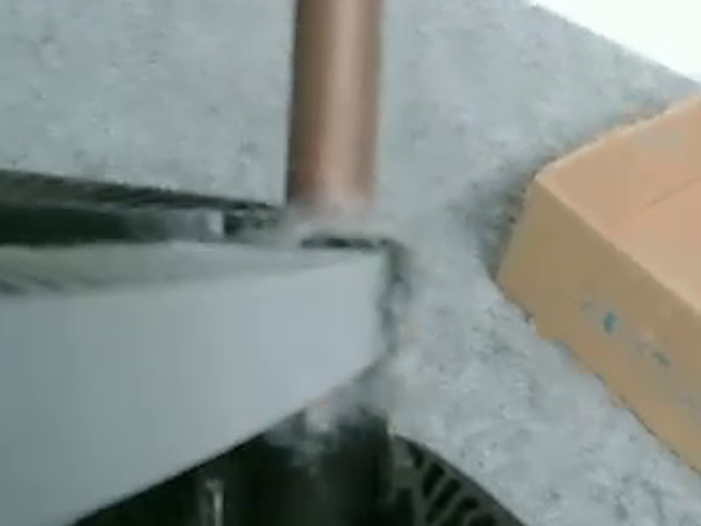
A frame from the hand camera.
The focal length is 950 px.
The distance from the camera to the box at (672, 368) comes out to 29.4 cm.
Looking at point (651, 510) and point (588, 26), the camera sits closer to point (651, 510).
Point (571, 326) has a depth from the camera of 32.2 cm.
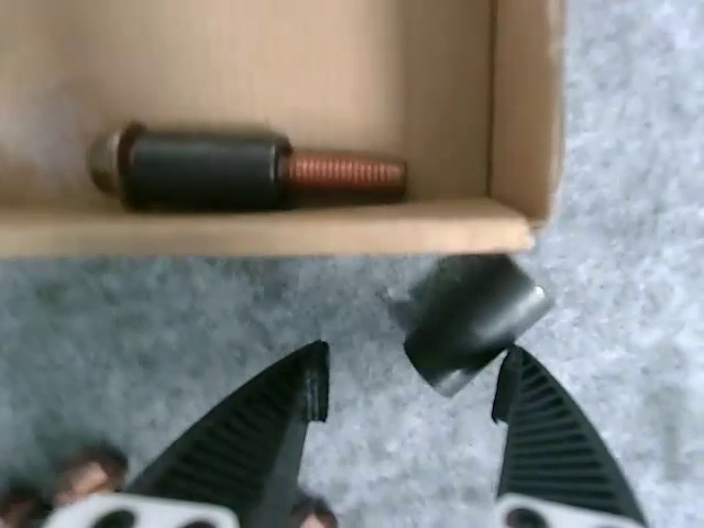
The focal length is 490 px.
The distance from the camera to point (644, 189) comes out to 11.9 cm.
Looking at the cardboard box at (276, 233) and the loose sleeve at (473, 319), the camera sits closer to the cardboard box.
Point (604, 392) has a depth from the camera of 12.7 cm.
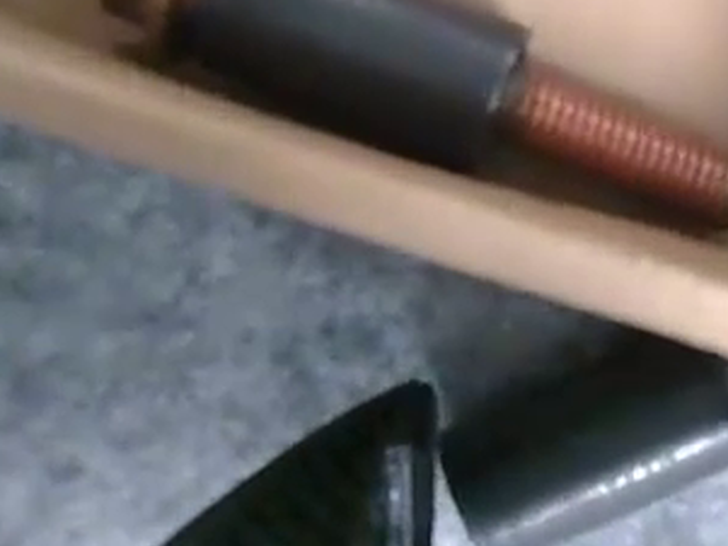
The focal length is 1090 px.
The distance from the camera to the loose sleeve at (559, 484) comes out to 12.4 cm.
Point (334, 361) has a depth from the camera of 14.0 cm.
